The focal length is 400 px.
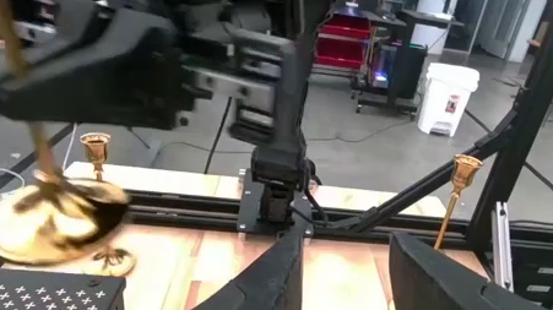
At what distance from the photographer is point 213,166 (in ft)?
8.748

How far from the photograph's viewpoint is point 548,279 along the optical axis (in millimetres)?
684

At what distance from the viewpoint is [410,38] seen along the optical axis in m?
3.751

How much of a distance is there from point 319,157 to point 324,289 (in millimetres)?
2397

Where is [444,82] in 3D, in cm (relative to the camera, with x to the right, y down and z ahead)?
(150.3, -64.7, 347.3)

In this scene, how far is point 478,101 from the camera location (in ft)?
14.920

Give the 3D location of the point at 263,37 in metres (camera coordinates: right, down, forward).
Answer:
(-0.006, -0.059, 0.205)

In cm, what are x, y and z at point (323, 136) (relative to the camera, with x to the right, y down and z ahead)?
(39.5, -15.0, 331.7)

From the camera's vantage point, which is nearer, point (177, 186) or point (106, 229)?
point (106, 229)

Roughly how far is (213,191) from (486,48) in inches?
239.10

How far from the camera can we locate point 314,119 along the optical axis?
3655mm

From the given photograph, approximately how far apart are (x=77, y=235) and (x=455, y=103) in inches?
148.93

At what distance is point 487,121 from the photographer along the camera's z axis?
397.9cm

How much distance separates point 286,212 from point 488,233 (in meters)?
0.355

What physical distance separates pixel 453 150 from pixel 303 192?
302.6 centimetres

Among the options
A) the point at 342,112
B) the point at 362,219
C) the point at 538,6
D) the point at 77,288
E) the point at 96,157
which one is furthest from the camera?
the point at 538,6

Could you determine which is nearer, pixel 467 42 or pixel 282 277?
pixel 282 277

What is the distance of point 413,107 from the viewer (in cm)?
399.2

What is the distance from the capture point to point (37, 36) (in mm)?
244

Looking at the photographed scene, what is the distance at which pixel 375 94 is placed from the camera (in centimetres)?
411.5

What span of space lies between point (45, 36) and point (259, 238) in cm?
47.3

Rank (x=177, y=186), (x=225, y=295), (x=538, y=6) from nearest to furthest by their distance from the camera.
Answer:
(x=225, y=295) → (x=177, y=186) → (x=538, y=6)

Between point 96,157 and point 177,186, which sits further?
point 177,186
